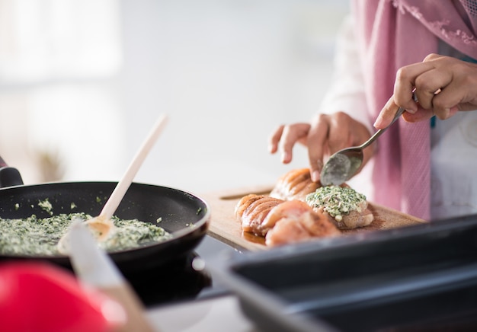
What's the minimum gripper opening that fits around the metal spoon at <349, 159>?
4 cm

Camera distance of the metal spoon at <349, 159>?
146 cm

Give me the depth of the white spatula at <120, 189>.
122 cm

